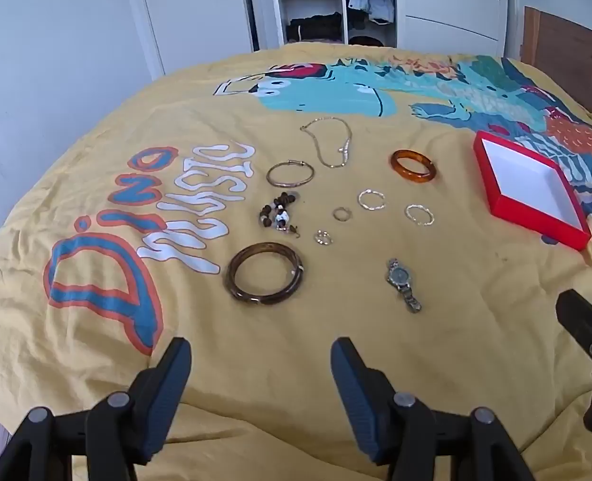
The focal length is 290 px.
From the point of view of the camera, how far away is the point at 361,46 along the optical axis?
3.587 ft

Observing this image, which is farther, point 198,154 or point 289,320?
point 198,154

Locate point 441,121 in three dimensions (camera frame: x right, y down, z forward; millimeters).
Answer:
(322, -263, 544)

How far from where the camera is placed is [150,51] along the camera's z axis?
181.5 cm

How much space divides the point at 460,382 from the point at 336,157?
358 mm

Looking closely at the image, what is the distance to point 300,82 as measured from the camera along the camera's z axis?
72.2 centimetres

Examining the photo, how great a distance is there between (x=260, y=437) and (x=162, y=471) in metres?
0.077

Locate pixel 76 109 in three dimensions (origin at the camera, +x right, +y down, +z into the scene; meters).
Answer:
(-1.287, -0.845, 1.266)

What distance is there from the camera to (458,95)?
2.213 feet

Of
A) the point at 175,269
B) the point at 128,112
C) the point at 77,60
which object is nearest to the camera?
the point at 175,269

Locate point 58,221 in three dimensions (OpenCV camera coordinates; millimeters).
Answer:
(-407, -45, 382)

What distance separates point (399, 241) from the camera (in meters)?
0.322

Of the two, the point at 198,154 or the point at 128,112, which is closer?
the point at 198,154

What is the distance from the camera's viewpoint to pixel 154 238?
319mm

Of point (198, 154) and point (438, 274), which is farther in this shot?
point (198, 154)

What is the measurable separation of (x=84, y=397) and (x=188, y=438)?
10.4cm

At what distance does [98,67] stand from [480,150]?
2124mm

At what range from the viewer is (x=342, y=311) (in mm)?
259

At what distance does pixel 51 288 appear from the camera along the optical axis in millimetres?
273

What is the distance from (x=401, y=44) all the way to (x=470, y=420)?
1.802 meters

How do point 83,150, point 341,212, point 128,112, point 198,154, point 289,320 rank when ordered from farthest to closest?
point 128,112, point 83,150, point 198,154, point 341,212, point 289,320

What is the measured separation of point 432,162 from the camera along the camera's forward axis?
17.11 inches

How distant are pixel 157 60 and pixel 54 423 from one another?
2626mm
